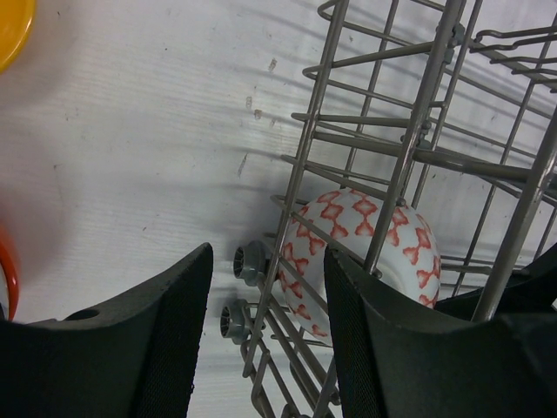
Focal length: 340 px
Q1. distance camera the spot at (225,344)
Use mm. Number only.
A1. 298

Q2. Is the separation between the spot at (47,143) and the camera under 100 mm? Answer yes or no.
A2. no

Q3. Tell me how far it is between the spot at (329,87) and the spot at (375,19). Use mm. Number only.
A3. 67

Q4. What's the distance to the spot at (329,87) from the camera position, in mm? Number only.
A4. 274

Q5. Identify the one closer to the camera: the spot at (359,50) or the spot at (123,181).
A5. spot at (123,181)

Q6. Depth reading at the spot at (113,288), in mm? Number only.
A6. 252

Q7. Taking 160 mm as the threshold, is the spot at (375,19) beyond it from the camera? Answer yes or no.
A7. yes

